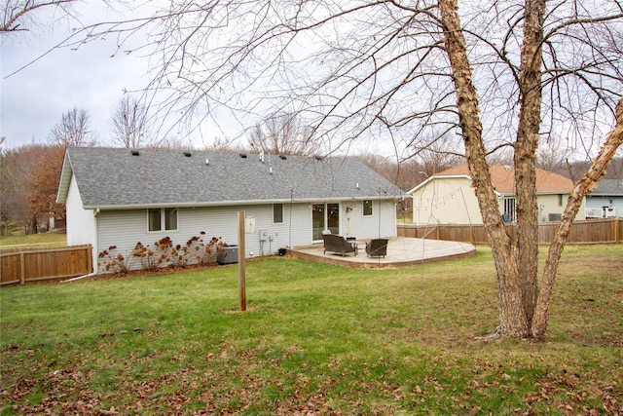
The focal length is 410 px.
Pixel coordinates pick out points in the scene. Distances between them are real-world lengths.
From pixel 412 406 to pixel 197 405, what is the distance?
200 centimetres

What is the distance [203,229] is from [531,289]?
46.0 ft

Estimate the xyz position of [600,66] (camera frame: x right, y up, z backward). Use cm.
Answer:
(369, 181, -524)

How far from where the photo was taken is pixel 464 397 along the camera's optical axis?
364 cm

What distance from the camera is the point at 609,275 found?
29.8 ft

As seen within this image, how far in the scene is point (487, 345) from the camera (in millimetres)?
4855

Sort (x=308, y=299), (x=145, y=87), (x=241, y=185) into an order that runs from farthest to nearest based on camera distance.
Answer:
(x=241, y=185)
(x=308, y=299)
(x=145, y=87)

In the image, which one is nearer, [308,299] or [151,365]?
[151,365]

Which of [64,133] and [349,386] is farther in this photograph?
[64,133]

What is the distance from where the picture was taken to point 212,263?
1681 centimetres

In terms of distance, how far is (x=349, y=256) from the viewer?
16016mm

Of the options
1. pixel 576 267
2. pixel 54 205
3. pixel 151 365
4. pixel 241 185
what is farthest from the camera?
pixel 54 205

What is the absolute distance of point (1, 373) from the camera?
4.87 meters

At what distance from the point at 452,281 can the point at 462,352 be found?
509 cm

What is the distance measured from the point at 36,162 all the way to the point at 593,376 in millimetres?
43300

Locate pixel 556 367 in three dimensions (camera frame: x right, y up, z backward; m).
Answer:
(2.37, -1.55, -3.97)

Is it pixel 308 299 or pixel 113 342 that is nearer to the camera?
pixel 113 342

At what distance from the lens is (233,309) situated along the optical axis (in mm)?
7824

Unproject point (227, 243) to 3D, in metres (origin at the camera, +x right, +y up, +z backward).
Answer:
(-3.60, -1.50, -17.52)

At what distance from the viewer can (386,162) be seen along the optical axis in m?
6.10

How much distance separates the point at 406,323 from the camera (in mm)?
6277

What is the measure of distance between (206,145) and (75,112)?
34.9 meters

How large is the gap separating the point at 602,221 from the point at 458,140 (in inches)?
763
